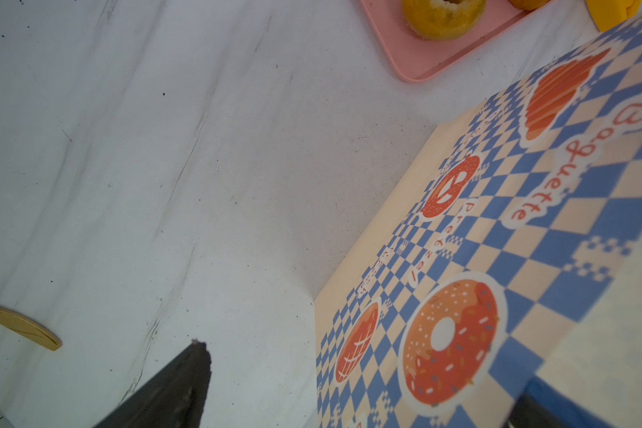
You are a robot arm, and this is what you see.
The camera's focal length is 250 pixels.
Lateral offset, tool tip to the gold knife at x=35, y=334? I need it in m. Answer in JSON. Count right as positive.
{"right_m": -0.348}
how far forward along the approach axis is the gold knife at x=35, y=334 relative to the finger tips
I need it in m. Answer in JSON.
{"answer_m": 0.144}
